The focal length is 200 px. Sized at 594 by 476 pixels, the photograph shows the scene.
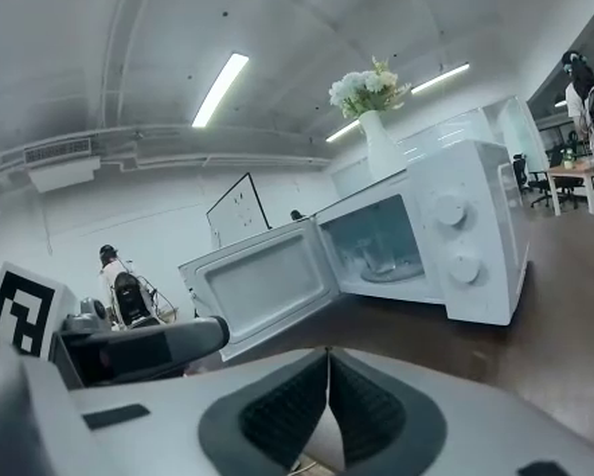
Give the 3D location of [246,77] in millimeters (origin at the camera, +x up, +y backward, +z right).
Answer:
(2707, -2974, -929)

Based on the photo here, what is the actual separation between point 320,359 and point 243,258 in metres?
0.418

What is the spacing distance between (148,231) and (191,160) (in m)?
1.359

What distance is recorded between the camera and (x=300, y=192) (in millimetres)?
5157

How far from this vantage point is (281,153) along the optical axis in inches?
179.20

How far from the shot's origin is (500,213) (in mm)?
166

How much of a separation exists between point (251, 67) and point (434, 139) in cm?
415.9

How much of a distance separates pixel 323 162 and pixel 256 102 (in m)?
2.500

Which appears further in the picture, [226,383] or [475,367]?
[475,367]

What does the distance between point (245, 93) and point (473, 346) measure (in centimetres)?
441.2

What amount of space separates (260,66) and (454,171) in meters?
3.908

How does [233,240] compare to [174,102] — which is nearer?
[233,240]

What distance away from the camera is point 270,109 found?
4.093 meters

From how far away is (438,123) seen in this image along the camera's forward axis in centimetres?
374.9

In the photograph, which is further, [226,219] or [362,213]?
[226,219]

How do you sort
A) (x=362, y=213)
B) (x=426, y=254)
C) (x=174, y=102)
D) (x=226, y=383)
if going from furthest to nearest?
(x=174, y=102), (x=362, y=213), (x=426, y=254), (x=226, y=383)

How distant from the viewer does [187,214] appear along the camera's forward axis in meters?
3.458

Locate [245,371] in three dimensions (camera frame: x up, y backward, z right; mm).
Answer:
(-60, -82, -25)

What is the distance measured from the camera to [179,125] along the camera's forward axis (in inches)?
108.73

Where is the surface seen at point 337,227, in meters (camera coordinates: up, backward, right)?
(0.028, -0.536, 0.110)

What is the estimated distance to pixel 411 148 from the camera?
430.7 centimetres

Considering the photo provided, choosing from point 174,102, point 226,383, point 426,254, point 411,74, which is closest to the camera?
point 226,383

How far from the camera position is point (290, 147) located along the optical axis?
15.685 feet
